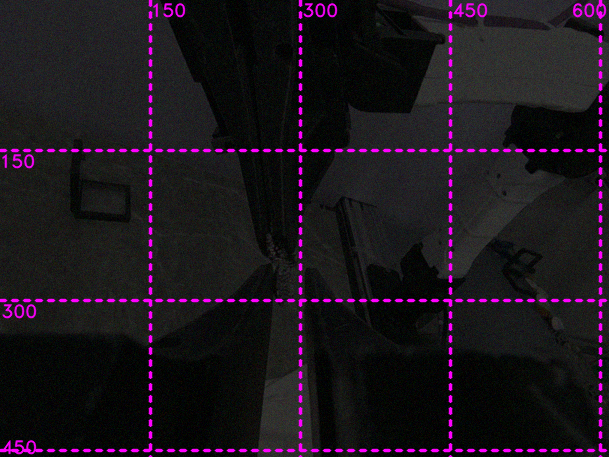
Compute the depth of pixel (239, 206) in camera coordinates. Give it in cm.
I'd say 65.8 centimetres.
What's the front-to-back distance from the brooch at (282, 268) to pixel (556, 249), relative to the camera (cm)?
Roughly 89.7 centimetres farther from the camera.
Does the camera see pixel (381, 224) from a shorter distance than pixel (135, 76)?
No.
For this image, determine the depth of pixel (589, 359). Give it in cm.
Close to 83.9 centimetres.
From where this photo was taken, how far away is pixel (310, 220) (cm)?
Maybe 72.5 centimetres.
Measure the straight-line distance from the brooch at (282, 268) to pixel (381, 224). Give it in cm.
That's roughly 69.9 centimetres.
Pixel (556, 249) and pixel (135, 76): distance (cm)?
I get 113.0 centimetres.
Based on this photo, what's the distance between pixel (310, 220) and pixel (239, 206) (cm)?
~14.5 centimetres
